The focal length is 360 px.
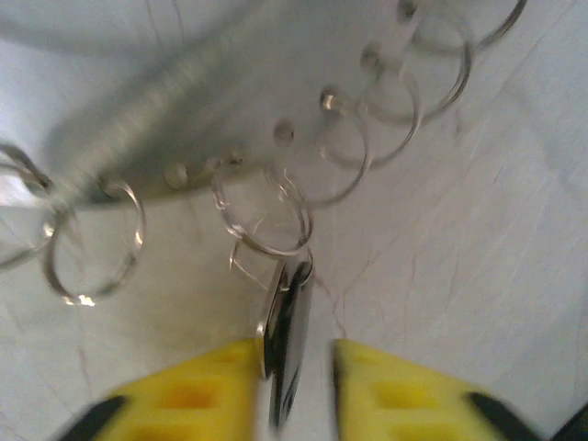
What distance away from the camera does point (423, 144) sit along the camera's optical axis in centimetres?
9.1

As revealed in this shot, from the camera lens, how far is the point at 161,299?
8.4 centimetres

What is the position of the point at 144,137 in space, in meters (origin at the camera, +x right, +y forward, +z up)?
(-0.028, 0.068, 0.016)

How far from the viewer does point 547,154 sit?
10.9cm

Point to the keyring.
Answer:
(140, 233)

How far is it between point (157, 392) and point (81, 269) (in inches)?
1.17

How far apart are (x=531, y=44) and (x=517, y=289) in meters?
0.087

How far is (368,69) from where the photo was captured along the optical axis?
0.078 m

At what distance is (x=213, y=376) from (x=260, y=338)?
0.90 inches

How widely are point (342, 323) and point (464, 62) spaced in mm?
77

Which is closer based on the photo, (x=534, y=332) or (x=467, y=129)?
(x=467, y=129)

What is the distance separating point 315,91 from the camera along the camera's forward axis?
0.249ft

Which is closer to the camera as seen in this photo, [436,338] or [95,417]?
[95,417]

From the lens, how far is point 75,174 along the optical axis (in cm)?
6.7

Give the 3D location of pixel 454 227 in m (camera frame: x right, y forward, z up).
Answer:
(0.049, 0.108, -0.002)

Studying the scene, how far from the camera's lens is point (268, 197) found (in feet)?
0.271

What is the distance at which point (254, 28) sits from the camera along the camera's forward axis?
0.220 ft

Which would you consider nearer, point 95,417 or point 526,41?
point 95,417
